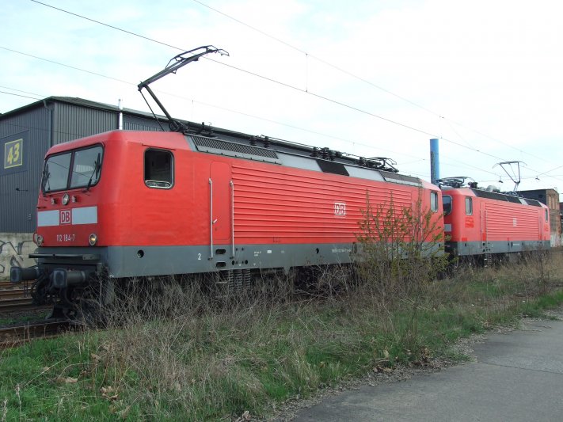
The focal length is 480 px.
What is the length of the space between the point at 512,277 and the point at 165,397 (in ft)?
42.5

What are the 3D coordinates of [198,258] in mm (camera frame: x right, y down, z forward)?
(-1432, 818, 8295)

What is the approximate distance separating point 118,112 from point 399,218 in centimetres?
1992

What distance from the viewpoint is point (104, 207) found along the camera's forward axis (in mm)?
7267

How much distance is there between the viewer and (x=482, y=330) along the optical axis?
7797 mm

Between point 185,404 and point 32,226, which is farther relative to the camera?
point 32,226

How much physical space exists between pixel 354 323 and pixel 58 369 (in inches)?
151

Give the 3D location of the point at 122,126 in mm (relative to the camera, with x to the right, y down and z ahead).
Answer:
(-8101, -4310, 24444)

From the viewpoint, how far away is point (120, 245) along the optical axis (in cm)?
724

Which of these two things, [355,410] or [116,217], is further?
[116,217]

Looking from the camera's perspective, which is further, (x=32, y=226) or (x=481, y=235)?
(x=32, y=226)

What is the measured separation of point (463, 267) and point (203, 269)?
10.8m

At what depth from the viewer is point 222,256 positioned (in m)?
8.71

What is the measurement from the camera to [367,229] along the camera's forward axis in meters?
8.30

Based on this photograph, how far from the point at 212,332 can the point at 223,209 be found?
3.18 m

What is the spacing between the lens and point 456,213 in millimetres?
18080

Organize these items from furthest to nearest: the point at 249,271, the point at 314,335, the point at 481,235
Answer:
the point at 481,235 → the point at 249,271 → the point at 314,335

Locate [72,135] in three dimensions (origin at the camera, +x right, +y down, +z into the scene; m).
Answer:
(-10.24, -3.68, 23.48)

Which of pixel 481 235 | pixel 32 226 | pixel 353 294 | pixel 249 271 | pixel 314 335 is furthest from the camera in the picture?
pixel 32 226

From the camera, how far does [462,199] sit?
1845 cm

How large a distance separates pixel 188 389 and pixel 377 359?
2.42 m

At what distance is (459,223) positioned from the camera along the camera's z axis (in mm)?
18145

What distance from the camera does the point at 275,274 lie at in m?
10.00
